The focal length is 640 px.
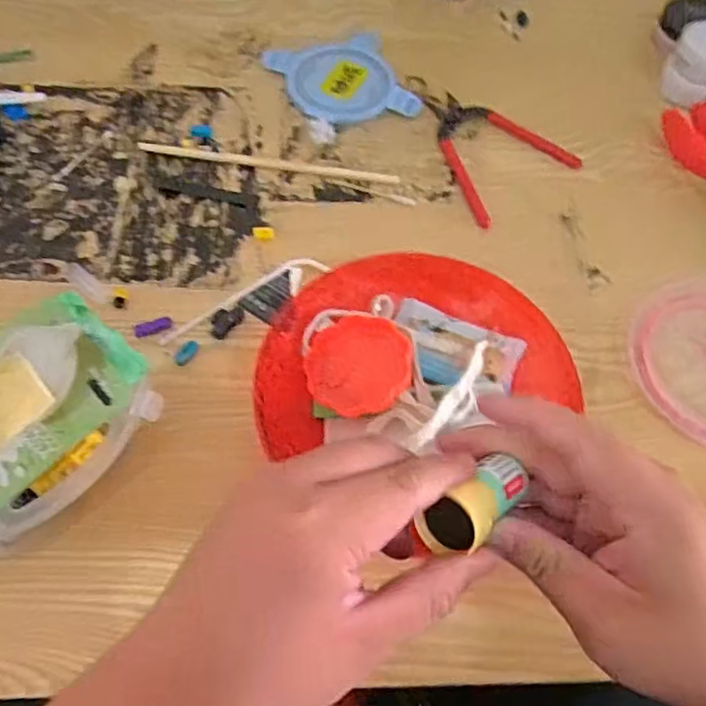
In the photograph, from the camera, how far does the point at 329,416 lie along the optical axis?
438 millimetres

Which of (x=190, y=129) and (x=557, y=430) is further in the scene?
(x=190, y=129)

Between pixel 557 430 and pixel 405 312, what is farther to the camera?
pixel 405 312

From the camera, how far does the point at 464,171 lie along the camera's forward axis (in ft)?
1.815

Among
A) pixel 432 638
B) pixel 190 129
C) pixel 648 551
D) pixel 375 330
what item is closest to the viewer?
pixel 648 551

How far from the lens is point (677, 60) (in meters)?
0.587

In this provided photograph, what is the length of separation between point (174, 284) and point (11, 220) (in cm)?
15.2

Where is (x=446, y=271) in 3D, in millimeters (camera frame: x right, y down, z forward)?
(69, -59, 469)

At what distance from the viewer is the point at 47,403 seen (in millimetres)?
349

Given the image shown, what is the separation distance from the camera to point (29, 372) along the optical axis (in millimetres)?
358

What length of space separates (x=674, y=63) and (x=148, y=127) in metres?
0.481

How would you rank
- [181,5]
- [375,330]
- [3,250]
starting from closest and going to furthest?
[375,330] < [3,250] < [181,5]

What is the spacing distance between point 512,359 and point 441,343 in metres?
0.052

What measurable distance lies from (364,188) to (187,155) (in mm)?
156

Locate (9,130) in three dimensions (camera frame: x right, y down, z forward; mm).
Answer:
(-300, -195, 560)

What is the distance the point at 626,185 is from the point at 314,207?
0.270 meters

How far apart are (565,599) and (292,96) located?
493 mm

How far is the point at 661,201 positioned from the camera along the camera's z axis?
1.780ft

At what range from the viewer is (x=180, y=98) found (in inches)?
23.18

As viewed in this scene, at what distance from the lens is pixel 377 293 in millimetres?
471

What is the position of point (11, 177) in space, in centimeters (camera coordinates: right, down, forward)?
(-28.7, -14.8, 53.9)

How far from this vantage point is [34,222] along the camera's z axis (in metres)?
0.516

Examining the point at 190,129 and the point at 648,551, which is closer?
the point at 648,551
